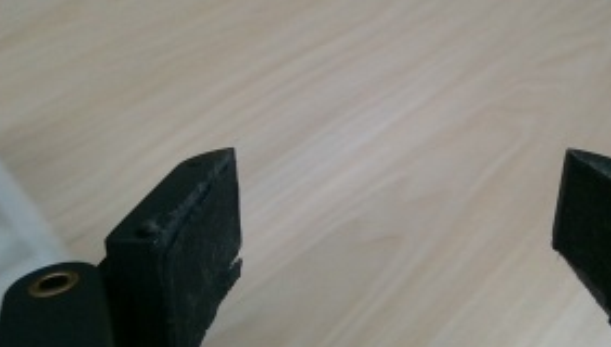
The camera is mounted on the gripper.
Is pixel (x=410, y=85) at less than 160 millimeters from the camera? No.
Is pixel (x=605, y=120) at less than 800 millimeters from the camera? Yes.
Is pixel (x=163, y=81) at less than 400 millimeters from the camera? Yes.
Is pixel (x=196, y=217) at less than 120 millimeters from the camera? Yes.
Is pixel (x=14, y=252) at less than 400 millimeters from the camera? Yes.
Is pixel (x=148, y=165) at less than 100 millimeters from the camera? No.
